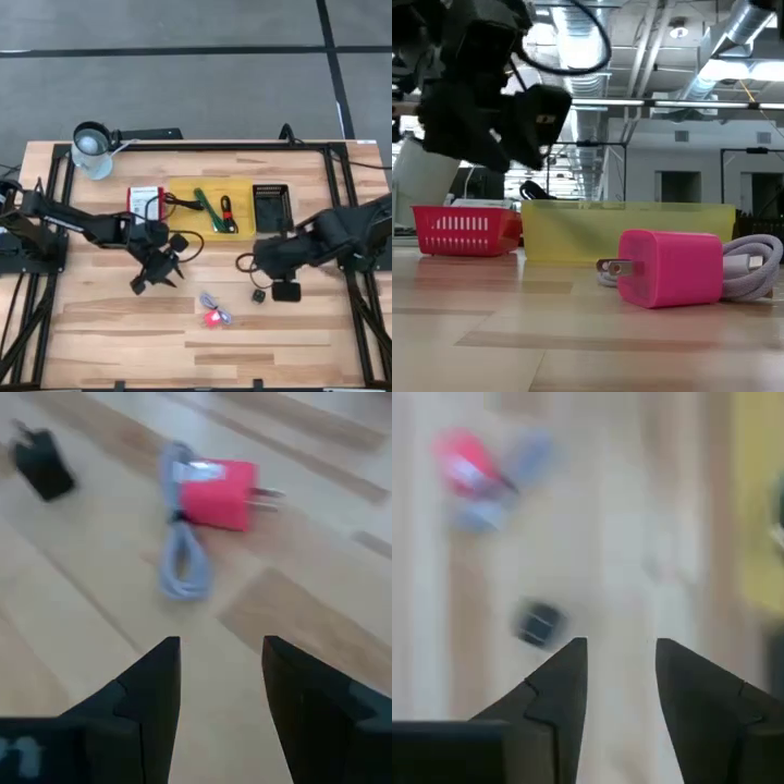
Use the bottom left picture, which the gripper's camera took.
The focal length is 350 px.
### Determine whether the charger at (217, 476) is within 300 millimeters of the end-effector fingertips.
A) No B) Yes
B)

